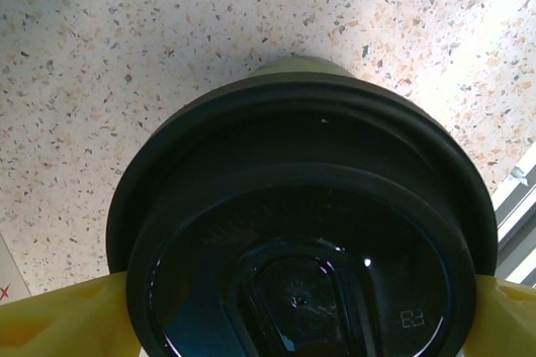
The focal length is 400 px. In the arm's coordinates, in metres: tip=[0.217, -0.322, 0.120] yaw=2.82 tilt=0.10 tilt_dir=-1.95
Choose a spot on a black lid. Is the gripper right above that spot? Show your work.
Black lid: pixel (305, 241)
Going straight down, the gripper lands at: (300, 292)
Error right in the image ≈ 0.002 m
Error up in the image ≈ 0.021 m
Image right, in the arm's axes = (cos(yaw), sin(yaw)) = (cos(2.82), sin(2.82)) = (-0.949, 0.316)
Image up, in the arm's axes = (-sin(yaw), cos(yaw)) = (-0.316, -0.949)
Move = error right · image right + error up · image up = 0.002 · (-0.949, 0.316) + 0.021 · (-0.316, -0.949) = (-0.009, -0.019) m
Goal = tip + move = (0.217, -0.322) + (-0.009, -0.019) = (0.208, -0.341) m
Length of the move = √((-0.009)² + (-0.019)²) = 0.021 m
Lined up (within 0.02 m)? 0.021 ≥ 0.02, so no
